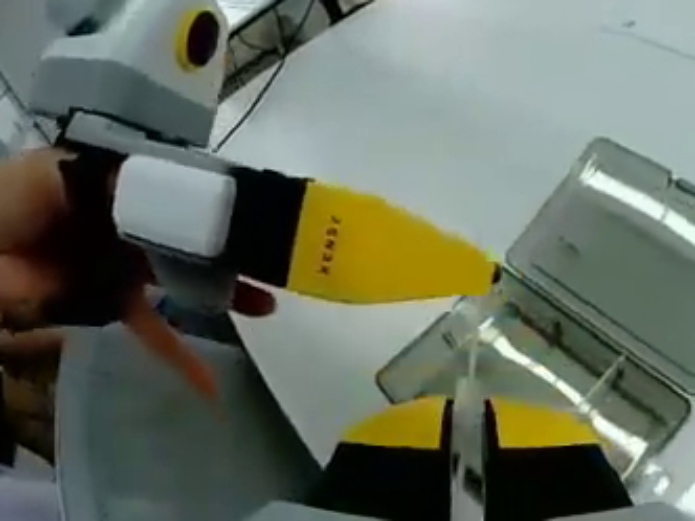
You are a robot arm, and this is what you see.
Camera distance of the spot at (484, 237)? Approx. 35.7 cm.
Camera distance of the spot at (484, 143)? Approx. 41.9 cm.
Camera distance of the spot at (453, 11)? Approx. 61.9 cm.
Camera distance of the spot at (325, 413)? Approx. 33.3 cm.
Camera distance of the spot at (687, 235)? Approx. 21.4 cm.
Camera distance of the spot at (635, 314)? Approx. 22.5 cm.
